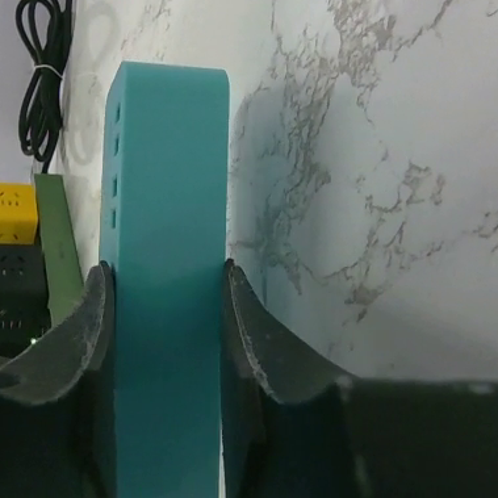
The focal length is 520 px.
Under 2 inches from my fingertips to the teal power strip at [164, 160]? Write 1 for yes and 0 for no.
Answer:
1
